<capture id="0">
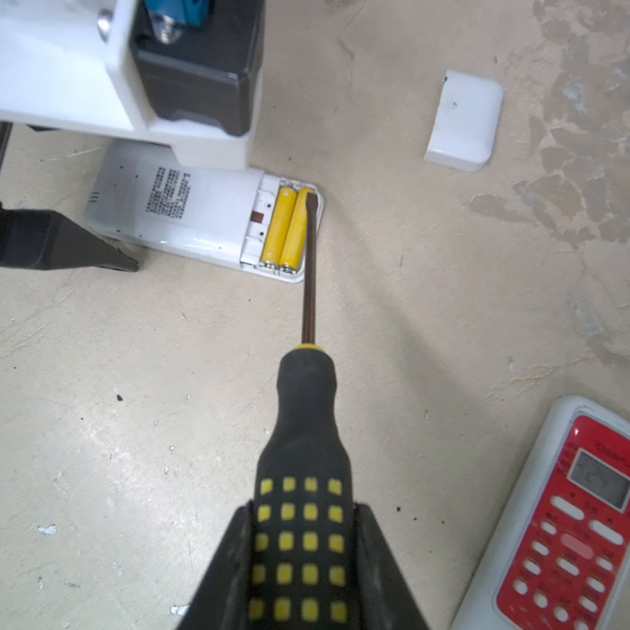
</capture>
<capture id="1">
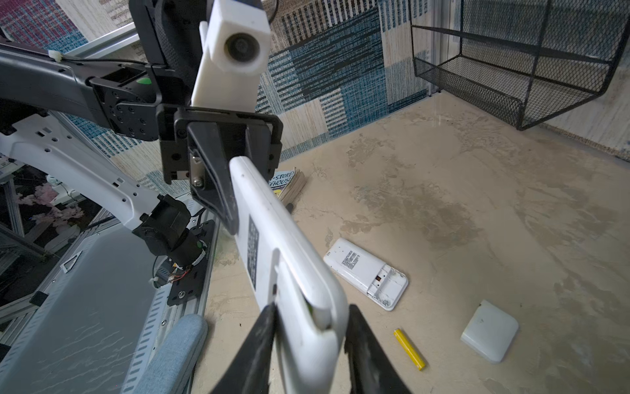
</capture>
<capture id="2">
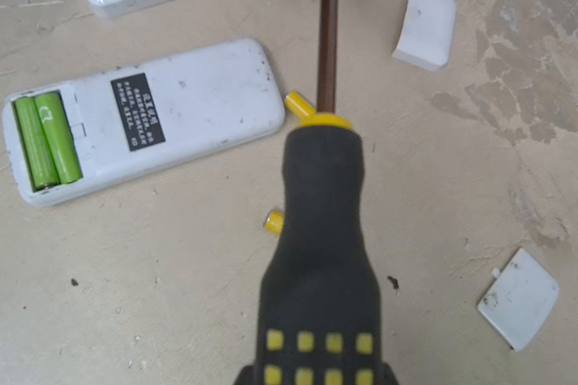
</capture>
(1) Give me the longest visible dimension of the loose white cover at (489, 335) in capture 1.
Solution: 5.4cm.
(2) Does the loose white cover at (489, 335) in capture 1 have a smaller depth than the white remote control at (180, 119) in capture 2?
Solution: Nope.
